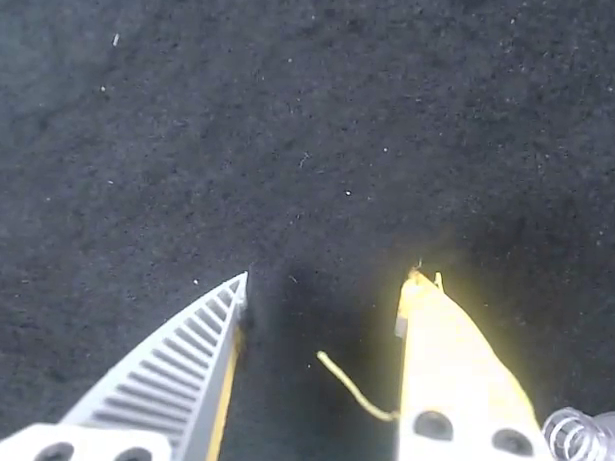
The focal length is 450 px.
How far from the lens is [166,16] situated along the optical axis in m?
0.137

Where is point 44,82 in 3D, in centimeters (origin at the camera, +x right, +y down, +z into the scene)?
(-8.0, -4.5, 13.7)

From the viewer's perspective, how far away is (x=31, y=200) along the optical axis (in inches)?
5.57

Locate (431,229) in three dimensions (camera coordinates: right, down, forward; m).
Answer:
(0.041, 0.000, 0.151)

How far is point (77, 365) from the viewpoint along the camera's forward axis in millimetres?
149

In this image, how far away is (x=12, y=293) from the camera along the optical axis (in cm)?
14.5

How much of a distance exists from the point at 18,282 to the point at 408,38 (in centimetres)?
14.6

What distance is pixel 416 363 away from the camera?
94 millimetres

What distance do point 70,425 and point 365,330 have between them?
98mm

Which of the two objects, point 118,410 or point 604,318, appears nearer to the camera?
point 118,410

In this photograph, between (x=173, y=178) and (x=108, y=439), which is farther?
(x=173, y=178)

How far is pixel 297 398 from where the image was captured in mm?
154

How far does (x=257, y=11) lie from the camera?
139 millimetres

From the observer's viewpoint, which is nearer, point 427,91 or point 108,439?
point 108,439

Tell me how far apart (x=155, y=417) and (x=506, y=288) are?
121mm

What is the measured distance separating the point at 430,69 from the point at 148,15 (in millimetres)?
89

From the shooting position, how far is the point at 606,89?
0.490 feet

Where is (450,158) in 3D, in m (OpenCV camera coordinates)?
(0.046, -0.023, 0.148)

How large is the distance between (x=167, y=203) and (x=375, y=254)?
0.227ft

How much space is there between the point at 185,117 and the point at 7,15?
0.061m

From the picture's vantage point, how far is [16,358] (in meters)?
0.147
